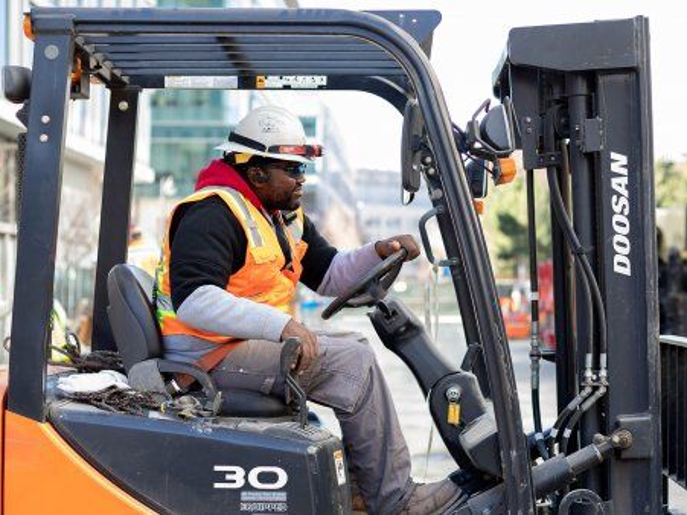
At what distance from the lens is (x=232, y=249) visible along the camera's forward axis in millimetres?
4205

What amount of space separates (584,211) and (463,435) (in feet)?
2.97

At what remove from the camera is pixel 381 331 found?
439cm

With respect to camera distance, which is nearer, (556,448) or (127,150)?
(556,448)

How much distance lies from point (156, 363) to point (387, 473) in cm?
89

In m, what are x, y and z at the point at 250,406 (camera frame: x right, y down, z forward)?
(-0.32, 0.51, 4.16)

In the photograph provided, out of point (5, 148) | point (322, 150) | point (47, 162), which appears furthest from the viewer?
point (5, 148)

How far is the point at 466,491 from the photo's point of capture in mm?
4158

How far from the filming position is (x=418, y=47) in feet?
12.5

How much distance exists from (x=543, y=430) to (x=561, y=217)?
926mm

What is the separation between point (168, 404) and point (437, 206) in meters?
1.10

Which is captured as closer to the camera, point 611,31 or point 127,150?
point 611,31

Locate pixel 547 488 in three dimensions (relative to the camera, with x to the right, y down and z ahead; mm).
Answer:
(683, 772, 4086)

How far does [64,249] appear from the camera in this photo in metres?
26.8

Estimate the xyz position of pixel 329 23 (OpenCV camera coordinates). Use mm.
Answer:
(-43, -731, 3819)

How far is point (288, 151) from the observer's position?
4.41 metres

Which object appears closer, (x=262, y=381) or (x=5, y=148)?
(x=262, y=381)

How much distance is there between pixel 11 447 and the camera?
3828 mm

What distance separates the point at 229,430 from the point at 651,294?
1.51 meters

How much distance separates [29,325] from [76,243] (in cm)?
2546

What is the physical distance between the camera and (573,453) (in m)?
4.25

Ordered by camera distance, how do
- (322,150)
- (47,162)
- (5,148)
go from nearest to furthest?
(47,162) → (322,150) → (5,148)

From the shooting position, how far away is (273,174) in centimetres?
451
